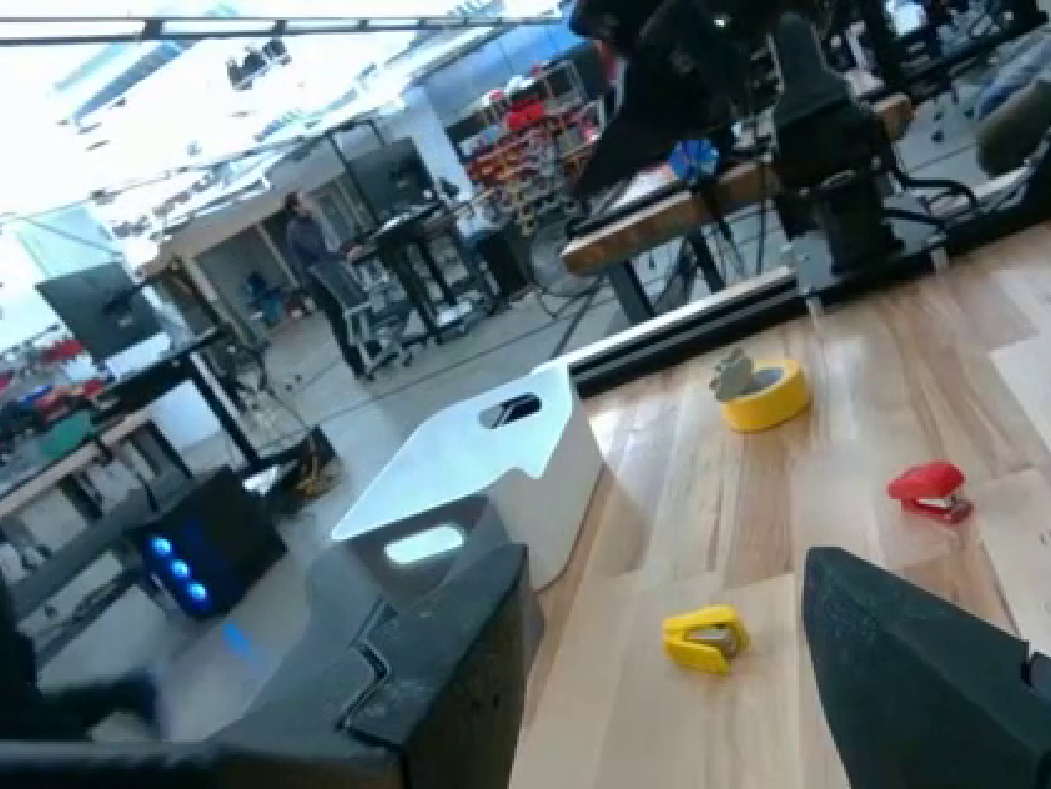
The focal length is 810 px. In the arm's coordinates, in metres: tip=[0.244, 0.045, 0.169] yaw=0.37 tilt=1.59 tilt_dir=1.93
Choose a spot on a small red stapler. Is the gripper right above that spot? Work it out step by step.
Small red stapler: at (927, 488)
Spot straight below the gripper: below the picture
Gap right in the picture ≈ 0.095 m
Gap up in the picture ≈ 0.276 m
Picture right, in the arm's axes = (cos(yaw), sin(yaw)) = (cos(0.37), sin(0.37)) = (0.932, 0.362)
Picture up, in the arm's axes = (-sin(yaw), cos(yaw)) = (-0.362, 0.932)
Move = gap right × picture right + gap up × picture up = 0.095 × (0.932, 0.362) + 0.276 × (-0.362, 0.932) = (-0.011, 0.292) m
New position = tip + move = (0.244, 0.045) + (-0.011, 0.292) = (0.233, 0.337) m
Distance to move = √((-0.011)² + 0.292²) = 0.292 m
Lined up (within 0.02 m)? 0.292 ≥ 0.02, so no
